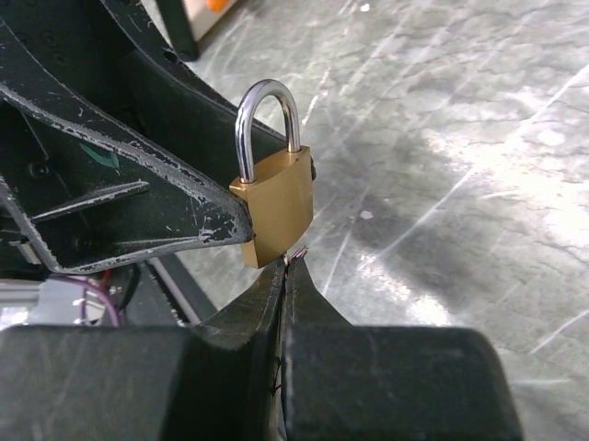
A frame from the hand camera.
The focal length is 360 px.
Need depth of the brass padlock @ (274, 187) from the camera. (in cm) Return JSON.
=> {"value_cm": 11.7}
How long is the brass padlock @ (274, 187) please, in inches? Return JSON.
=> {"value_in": 2.3}
